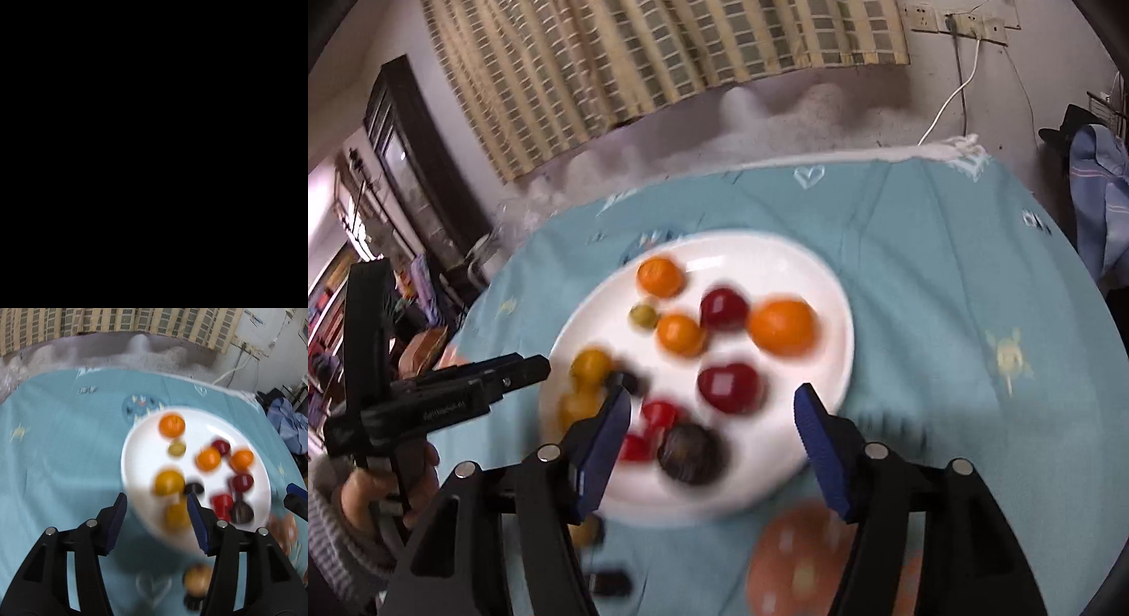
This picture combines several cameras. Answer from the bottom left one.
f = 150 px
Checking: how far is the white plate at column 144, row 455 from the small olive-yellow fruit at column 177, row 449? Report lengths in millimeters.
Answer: 49mm
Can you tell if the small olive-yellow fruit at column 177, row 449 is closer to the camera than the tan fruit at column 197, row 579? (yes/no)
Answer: no
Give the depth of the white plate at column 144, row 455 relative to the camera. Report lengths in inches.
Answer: 8.4in
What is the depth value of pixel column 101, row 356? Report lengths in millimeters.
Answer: 659mm
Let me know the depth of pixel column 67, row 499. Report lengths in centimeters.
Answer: 15.8cm
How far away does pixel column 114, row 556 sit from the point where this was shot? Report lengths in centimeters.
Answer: 13.6cm
